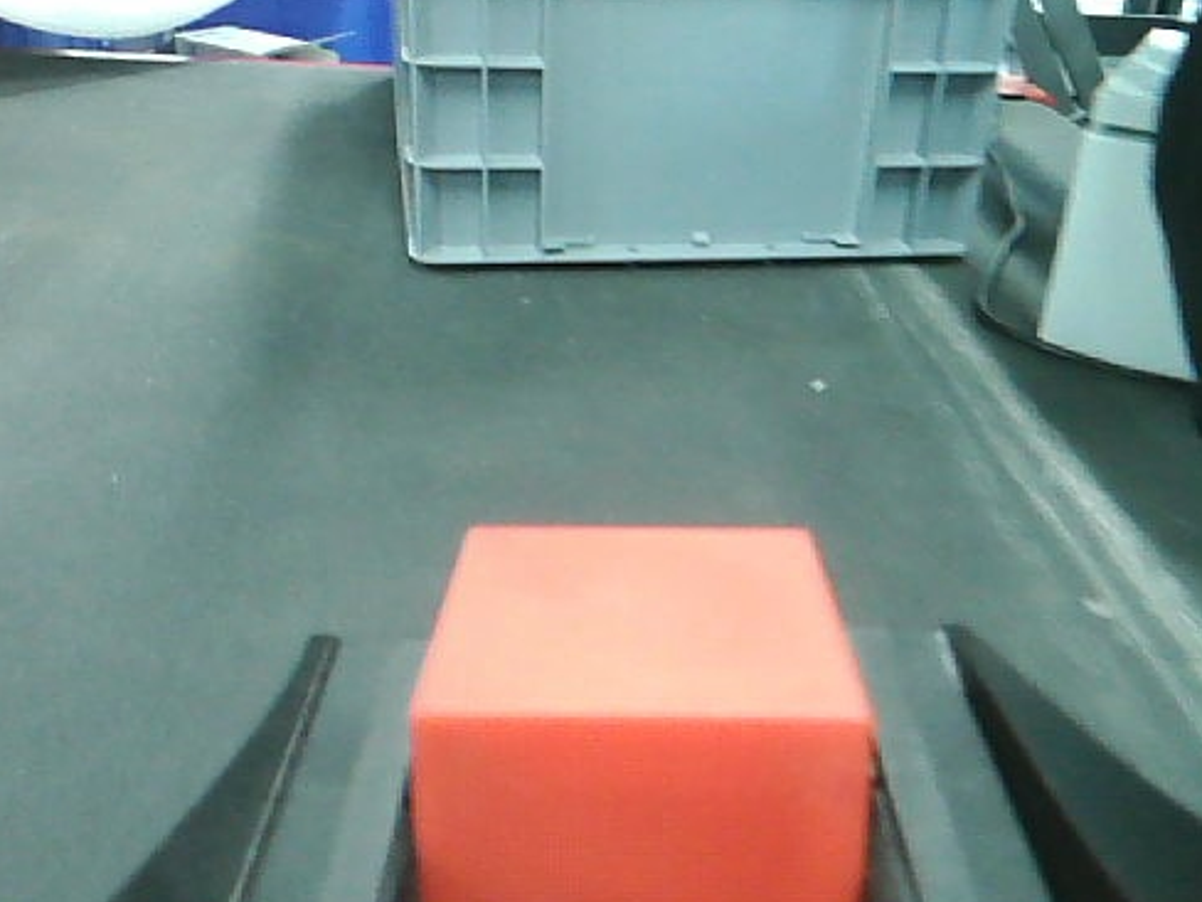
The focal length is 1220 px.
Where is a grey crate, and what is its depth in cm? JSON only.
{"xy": [698, 52], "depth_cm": 79.9}
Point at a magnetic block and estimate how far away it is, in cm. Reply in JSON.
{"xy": [641, 777], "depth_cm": 8.7}
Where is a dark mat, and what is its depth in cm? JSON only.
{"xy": [134, 398], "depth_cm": 64.5}
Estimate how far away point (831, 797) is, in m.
0.09
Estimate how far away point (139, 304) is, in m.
0.75
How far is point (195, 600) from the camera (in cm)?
49.3
